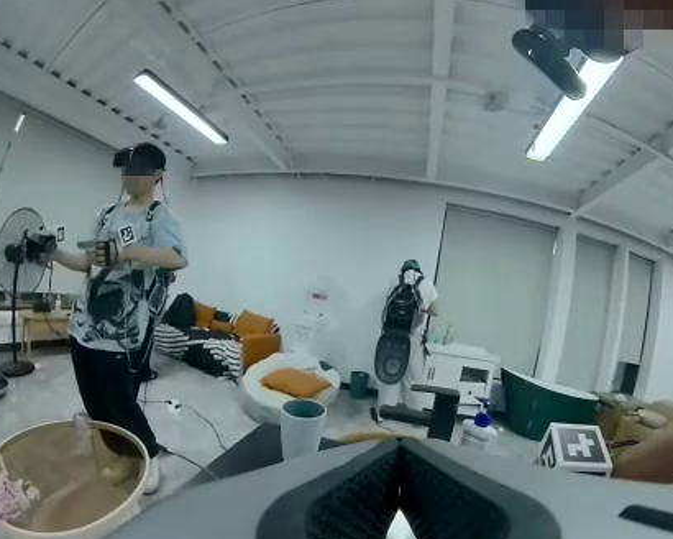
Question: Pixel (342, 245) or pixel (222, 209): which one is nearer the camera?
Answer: pixel (342, 245)

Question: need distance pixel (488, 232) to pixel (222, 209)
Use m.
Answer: 3.90

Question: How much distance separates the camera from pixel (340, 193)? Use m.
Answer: 3.36

